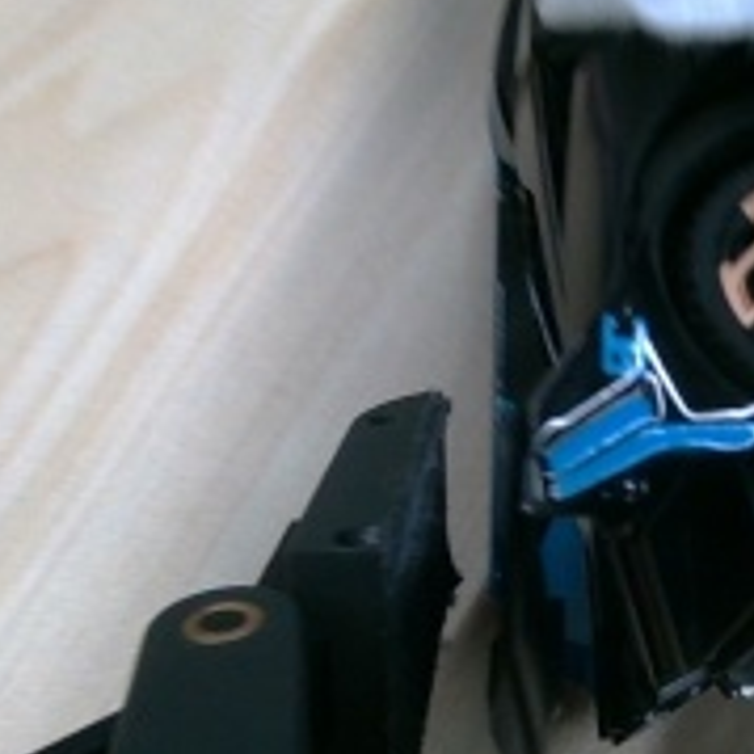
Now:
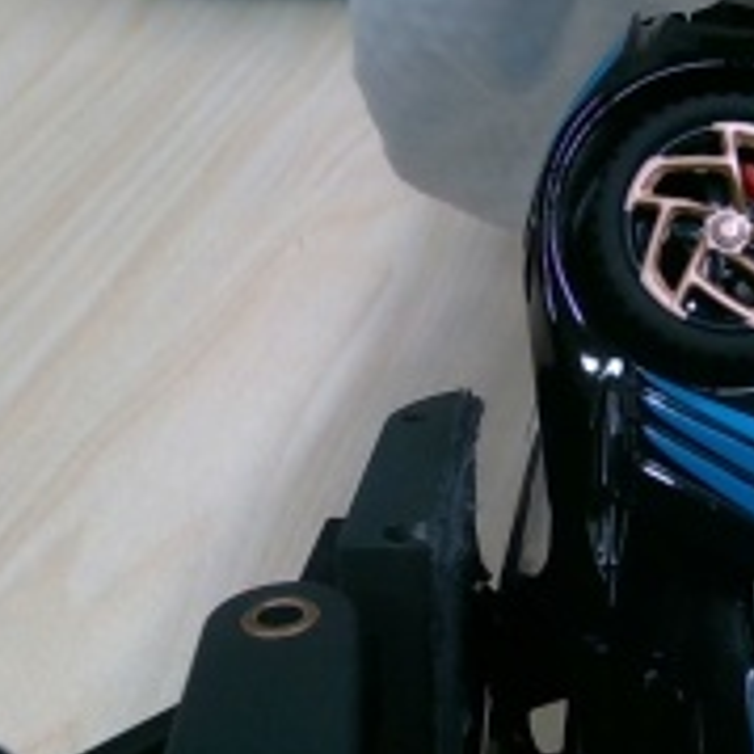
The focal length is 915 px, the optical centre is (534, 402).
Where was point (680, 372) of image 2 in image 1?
moved
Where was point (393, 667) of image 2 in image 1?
on the gripper
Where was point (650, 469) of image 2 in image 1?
moved
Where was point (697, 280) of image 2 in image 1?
moved
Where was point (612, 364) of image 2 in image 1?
moved
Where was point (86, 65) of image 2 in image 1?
out of view
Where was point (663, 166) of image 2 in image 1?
moved
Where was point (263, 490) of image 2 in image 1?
[288, 42]
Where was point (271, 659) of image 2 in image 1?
on the gripper
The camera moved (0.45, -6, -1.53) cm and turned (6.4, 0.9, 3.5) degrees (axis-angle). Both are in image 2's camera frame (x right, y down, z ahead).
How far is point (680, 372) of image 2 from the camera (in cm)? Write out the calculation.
Match in image 1: it moved, so can't triangulate
Depth ≈ 7.9 cm
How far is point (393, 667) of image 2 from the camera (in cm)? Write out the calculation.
Match in image 1: it moves with the camera, so can't triangulate
Depth ≈ 7.5 cm
